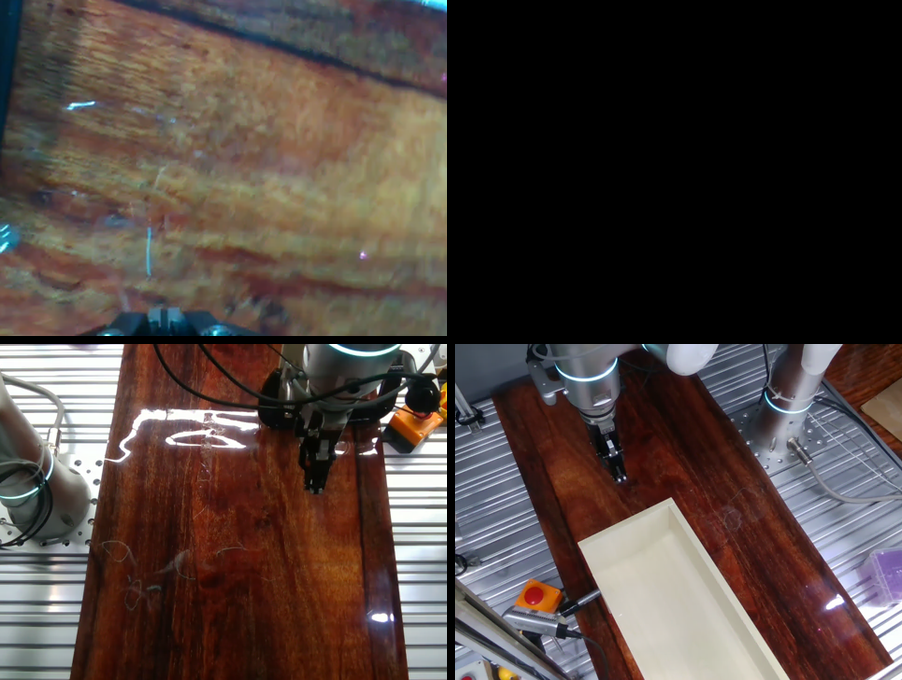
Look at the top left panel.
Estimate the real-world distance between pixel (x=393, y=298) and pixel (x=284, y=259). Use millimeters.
86
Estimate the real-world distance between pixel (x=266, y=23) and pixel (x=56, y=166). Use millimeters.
188
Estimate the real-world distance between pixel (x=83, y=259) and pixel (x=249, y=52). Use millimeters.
198
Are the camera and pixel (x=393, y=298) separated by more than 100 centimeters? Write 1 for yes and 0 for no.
0
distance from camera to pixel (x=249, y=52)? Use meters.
0.413
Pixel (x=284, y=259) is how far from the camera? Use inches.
16.7
